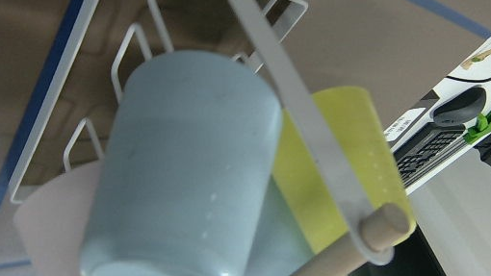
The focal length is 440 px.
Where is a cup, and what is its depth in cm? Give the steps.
Position in the image: (193, 138)
Edges: (103, 164), (261, 204)
Size in pixels = sqrt((261 - 103)^2 + (204 - 164)^2) = 163 px
Physical size: about 6.2 cm
Distance from the camera = focal length * physical size / size in pixels = 440 * 6.2 / 163 = 16.7 cm
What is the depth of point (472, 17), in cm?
41.7
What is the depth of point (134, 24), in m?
0.24
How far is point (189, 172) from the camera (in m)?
0.15
